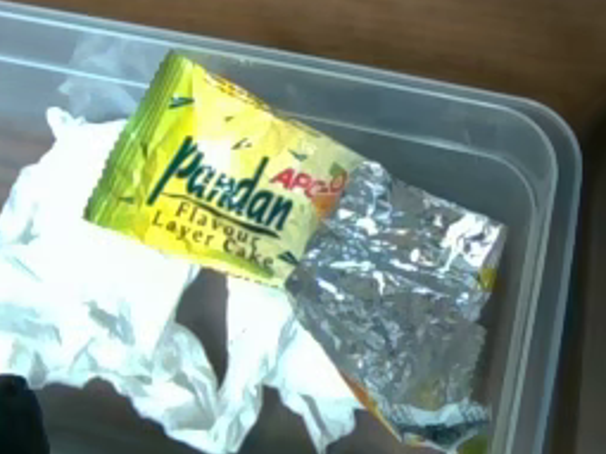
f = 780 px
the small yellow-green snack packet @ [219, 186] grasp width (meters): 0.064
